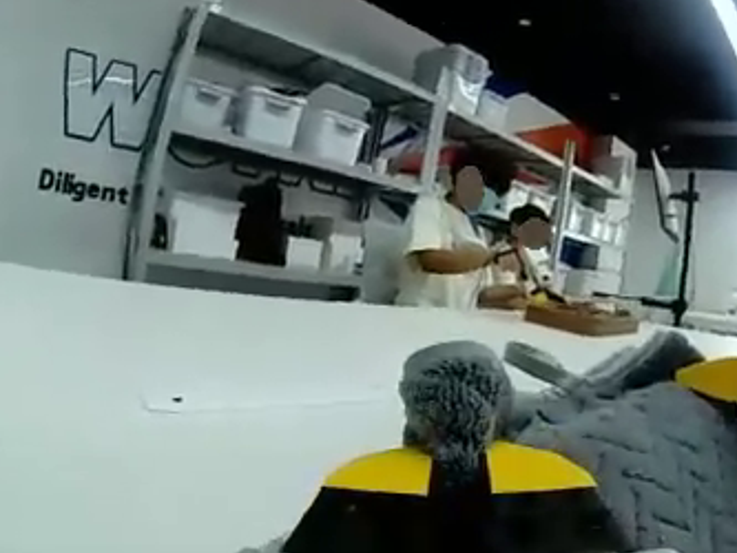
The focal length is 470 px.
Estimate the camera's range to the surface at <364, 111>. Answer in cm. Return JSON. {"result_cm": 237.4}
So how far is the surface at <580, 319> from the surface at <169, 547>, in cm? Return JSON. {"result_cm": 122.5}
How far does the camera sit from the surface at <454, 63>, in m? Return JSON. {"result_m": 2.710}
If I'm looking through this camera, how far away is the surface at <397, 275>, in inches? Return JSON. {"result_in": 69.0}
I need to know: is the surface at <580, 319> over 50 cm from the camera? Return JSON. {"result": true}
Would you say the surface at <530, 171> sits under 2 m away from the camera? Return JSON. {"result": false}
